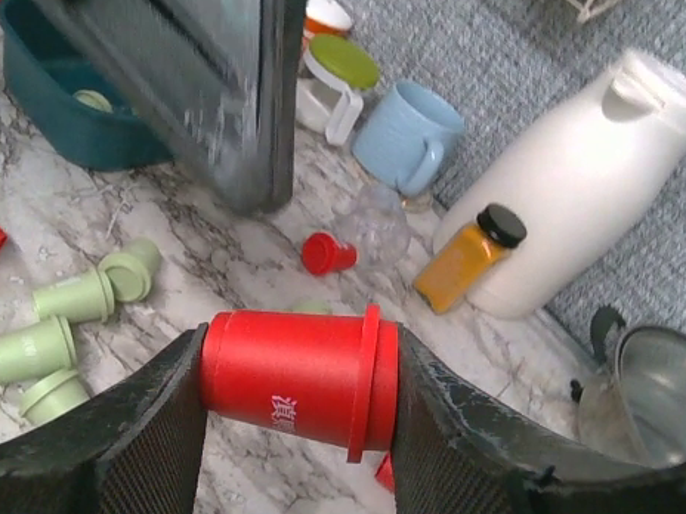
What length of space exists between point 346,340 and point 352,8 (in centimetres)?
70.6

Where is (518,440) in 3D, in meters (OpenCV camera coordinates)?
(0.024, 0.026, 0.081)

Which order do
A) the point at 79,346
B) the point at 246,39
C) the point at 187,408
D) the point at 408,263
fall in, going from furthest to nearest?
1. the point at 408,263
2. the point at 79,346
3. the point at 246,39
4. the point at 187,408

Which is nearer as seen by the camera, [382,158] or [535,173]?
[535,173]

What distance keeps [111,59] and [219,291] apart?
304 millimetres

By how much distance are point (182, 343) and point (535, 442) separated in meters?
0.08

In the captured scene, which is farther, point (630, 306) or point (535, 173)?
point (630, 306)

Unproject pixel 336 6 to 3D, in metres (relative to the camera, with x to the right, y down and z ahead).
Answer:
(-0.009, -0.320, 0.751)

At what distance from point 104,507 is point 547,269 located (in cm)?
52.0

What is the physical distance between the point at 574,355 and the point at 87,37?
58.9 centimetres

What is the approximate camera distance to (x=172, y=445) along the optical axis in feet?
0.32

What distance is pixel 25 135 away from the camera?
1.444 ft

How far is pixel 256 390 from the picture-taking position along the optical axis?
12.7cm

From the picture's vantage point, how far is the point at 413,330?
51.9 cm

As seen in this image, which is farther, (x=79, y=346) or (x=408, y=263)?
(x=408, y=263)

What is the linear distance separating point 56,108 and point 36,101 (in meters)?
0.03

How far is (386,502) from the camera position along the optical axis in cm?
38.6

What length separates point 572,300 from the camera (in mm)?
684

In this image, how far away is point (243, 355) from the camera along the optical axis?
128 millimetres

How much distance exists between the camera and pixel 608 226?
0.51 m

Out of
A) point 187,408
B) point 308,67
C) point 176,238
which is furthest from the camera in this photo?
point 308,67

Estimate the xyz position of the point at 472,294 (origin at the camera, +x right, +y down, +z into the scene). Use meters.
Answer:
(0.125, 0.037, 0.575)

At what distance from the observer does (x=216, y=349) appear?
0.13 metres
